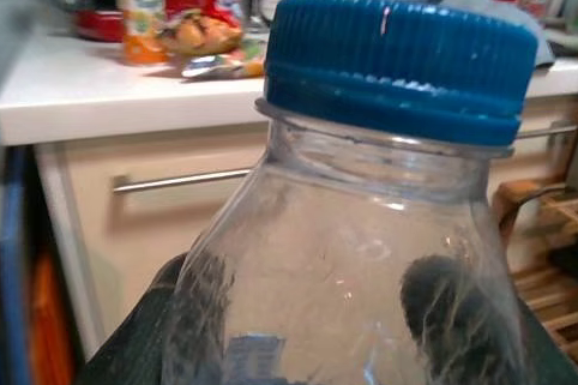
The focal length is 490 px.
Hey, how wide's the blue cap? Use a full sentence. The blue cap measures 1.5cm across.
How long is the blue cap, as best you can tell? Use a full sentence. The overall length of the blue cap works out to 3.5cm.
